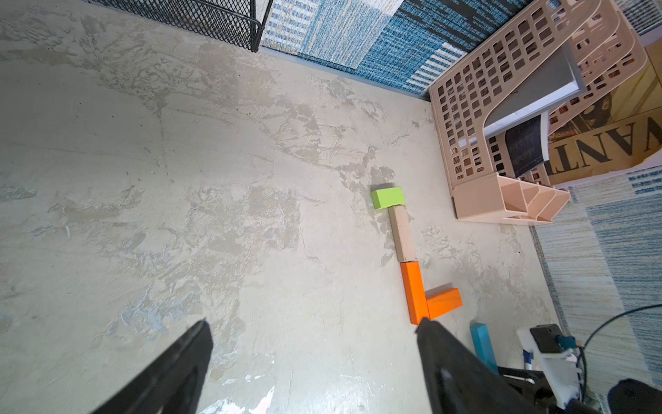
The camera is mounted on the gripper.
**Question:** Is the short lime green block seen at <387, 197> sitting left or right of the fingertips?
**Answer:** I'd say right.

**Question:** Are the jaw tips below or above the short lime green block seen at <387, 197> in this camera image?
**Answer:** The jaw tips appear below the short lime green block seen at <387, 197> in the camera image.

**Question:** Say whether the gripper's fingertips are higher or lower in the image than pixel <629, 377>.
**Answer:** The gripper's fingertips are higher in the image.

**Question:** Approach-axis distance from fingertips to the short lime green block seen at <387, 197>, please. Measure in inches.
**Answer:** 11.5 inches.

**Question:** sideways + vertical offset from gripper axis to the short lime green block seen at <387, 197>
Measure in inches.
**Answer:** It's 4.3 inches right and 3.3 inches down in the gripper's frame.

